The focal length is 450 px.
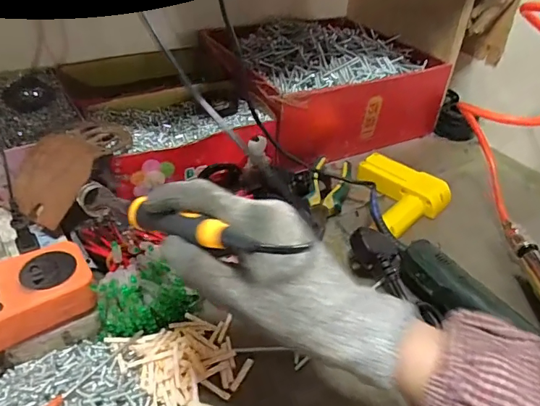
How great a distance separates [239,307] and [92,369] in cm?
17.3

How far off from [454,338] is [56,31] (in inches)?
24.20

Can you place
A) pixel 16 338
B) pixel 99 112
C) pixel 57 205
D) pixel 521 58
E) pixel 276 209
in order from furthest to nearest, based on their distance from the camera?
pixel 521 58 > pixel 99 112 > pixel 57 205 > pixel 16 338 > pixel 276 209

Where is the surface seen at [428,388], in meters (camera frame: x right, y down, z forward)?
(0.082, 0.096, 0.235)

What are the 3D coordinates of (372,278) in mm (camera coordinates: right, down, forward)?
(105, 77, 461)

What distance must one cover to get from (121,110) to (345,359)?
0.451 m

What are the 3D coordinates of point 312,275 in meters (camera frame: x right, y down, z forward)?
(0.024, 0.041, 0.257)

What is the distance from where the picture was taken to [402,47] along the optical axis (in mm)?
722

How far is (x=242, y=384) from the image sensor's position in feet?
1.190

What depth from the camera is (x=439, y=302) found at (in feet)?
1.377

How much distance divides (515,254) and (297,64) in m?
0.369

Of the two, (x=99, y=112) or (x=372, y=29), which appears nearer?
(x=99, y=112)

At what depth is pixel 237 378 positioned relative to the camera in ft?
1.199

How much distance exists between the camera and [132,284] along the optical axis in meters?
0.369

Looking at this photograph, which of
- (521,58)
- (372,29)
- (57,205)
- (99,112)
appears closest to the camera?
(57,205)

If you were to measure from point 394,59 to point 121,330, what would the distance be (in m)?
0.536

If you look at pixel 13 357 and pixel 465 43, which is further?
pixel 465 43

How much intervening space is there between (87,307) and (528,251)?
1.398ft

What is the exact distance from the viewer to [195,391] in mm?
351

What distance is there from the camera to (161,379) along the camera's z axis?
1.156 ft

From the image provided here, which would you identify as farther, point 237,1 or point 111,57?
point 237,1

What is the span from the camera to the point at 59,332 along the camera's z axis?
0.362 meters

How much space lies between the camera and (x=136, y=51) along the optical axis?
26.61 inches
